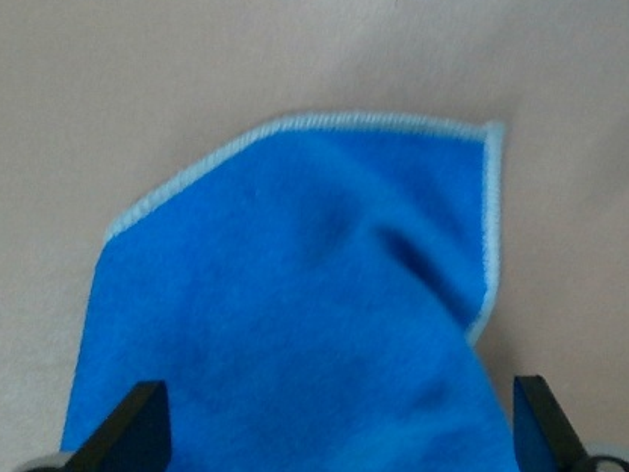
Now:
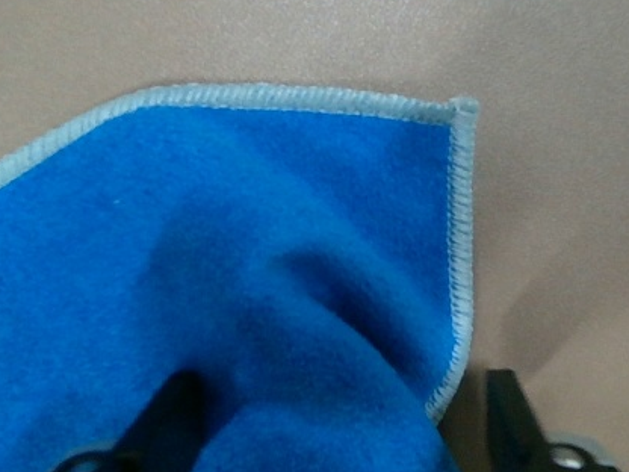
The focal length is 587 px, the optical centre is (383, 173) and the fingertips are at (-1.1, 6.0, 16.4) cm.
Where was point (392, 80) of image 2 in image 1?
[445, 107]
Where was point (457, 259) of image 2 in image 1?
[487, 234]
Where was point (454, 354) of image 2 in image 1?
[485, 298]
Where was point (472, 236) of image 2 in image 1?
[499, 217]
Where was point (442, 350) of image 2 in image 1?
[477, 294]
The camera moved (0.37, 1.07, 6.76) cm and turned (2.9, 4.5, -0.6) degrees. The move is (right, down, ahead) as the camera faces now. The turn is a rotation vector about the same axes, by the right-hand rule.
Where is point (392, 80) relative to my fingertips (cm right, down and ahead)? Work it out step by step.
Same point in image 1: (445, 107)
Lens distortion: small
With the camera's turn undone = (445, 107) rotated by (-2.9, -4.5, 0.6) degrees = (399, 138)
Parallax in y = 138 - 80 = 58 px
Pixels from centre = 138 - 173 = -35 px
Depth = (focal length * move down - pixels from centre * move ahead) / parallax = (587 * 1.07 - (-35) * 6.76) / 58 = (628.09 - (-236.6)) / 58 = 864.69 / 58 = 14.9 cm
Right of the camera = (x - centre x) * depth / focal length = (392 - 383) * 14.9 / 587 = 0.2 cm
Down from the camera = (y - centre y) * depth / focal length = (80 - 173) * 14.9 / 587 = -2.4 cm
From the fingertips = (right, down, depth) - fingertips = (0.2, -2.4, 14.9) - (-1.1, 6.0, 16.4) = (1.3, -8.4, -1.5) cm
Would the fingertips close on that exact spot? no
